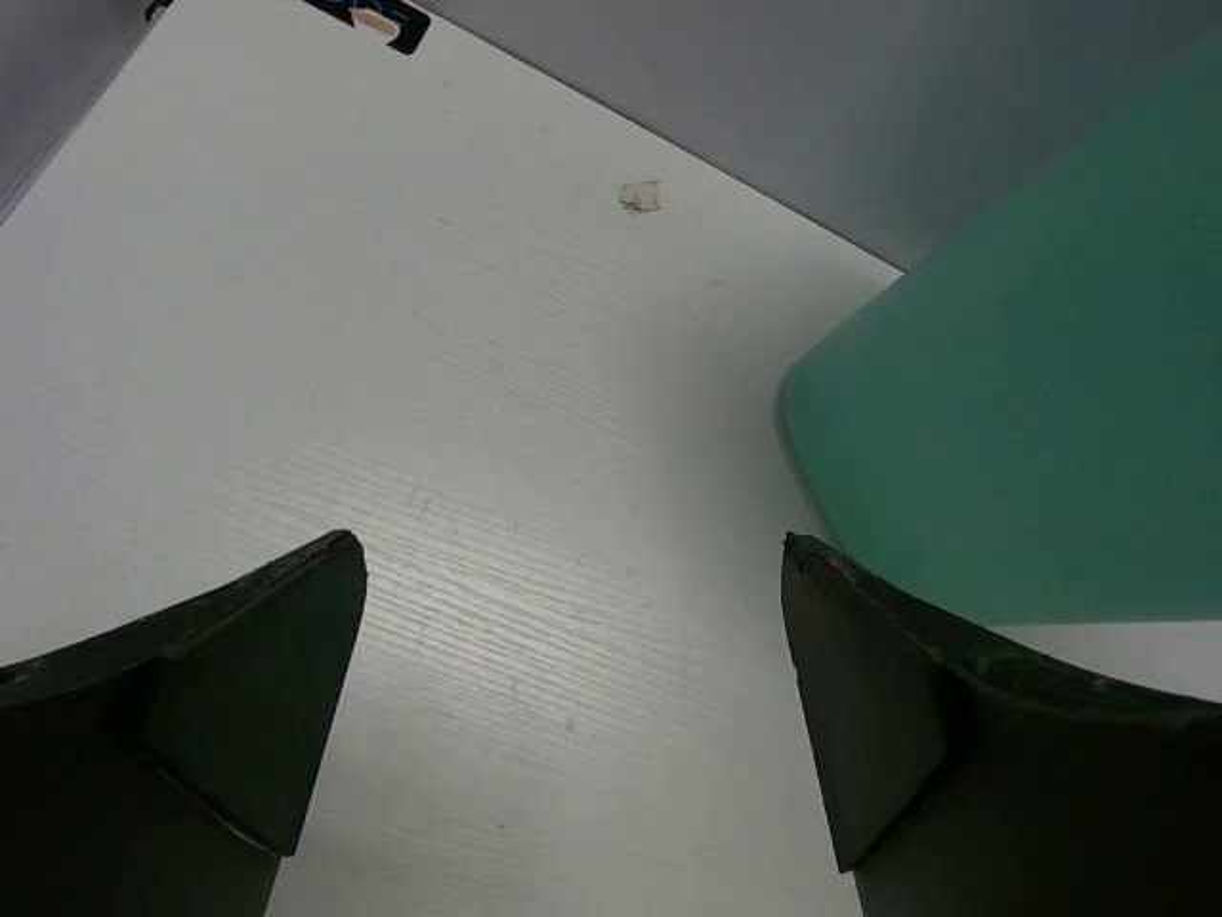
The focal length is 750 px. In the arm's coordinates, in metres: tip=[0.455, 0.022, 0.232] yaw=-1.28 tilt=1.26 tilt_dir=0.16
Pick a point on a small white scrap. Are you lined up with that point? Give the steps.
Small white scrap: pixel (638, 199)
Spot straight below the gripper: (411, 654)
Offset right in the image: about 0.108 m
Offset up in the image: about 0.269 m
Image right, in the arm's axes = (cos(yaw), sin(yaw)) = (cos(-1.28), sin(-1.28)) = (0.287, -0.958)
Image up, in the arm's axes = (-sin(yaw), cos(yaw)) = (0.958, 0.287)
Move = offset right * image right + offset up * image up = 0.108 * (0.287, -0.958) + 0.269 * (0.958, 0.287) = (0.289, -0.026) m
Goal = tip + move = (0.455, 0.022) + (0.289, -0.026) = (0.744, -0.004) m
Length of the move = sqrt(0.289^2 + (-0.026)^2) = 0.290 m
Lined up (within 0.02 m)? 0.290 >= 0.02, so no
